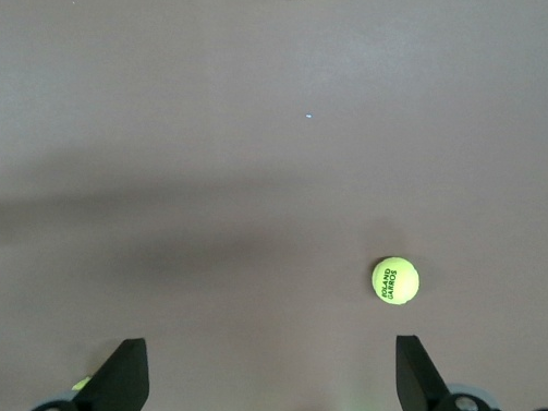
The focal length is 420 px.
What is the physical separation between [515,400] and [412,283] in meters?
0.320

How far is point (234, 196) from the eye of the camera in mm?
646

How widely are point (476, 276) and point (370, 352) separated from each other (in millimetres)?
212

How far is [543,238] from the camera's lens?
63.5cm

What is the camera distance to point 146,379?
0.160 m

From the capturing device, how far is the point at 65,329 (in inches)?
28.05

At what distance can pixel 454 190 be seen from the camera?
625 mm

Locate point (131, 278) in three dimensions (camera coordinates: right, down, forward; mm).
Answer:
(-225, 115, 686)

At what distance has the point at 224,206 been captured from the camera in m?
0.650

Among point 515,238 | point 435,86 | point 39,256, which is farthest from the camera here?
point 39,256

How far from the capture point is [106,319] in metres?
0.705

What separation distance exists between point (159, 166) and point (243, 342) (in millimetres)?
315

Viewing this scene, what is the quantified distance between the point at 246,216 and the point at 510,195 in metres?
0.406

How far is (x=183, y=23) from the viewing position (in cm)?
59.2

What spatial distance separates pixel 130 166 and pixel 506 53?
57.5 centimetres

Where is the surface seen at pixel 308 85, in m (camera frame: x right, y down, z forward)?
(0.051, -0.173, 0.602)

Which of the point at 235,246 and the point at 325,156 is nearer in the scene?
the point at 325,156

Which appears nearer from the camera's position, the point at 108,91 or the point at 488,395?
the point at 108,91

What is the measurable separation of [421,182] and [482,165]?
0.312 feet

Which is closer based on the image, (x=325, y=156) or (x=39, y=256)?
(x=325, y=156)

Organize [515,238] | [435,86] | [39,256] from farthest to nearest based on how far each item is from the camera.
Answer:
[39,256], [515,238], [435,86]

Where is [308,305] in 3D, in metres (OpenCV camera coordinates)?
(0.057, 0.161, 0.682)

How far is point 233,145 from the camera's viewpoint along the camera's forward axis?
0.628 m
